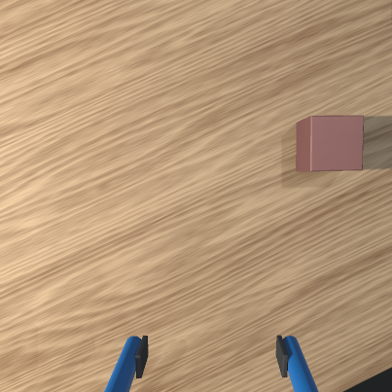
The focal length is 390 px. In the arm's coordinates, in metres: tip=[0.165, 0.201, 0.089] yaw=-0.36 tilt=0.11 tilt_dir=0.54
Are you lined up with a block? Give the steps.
Block: pixel (329, 143)
Spot straight below the gripper: (201, 270)
Offset right in the picture ≈ 0.090 m
Offset up in the picture ≈ 0.103 m
Picture right, in the arm's axes = (cos(yaw), sin(yaw)) = (cos(-0.36), sin(-0.36)) = (0.936, -0.352)
Picture up, in the arm's axes = (-sin(yaw), cos(yaw)) = (0.352, 0.936)
Move = offset right × picture right + offset up × picture up = 0.090 × (0.936, -0.352) + 0.103 × (0.352, 0.936) = (0.120, 0.065) m
New position = tip + move = (0.165, 0.201) + (0.120, 0.065) = (0.285, 0.266) m
Length of the move = √(0.120² + 0.065²) = 0.136 m
Lined up (within 0.02 m)? 0.136 ≥ 0.02, so no
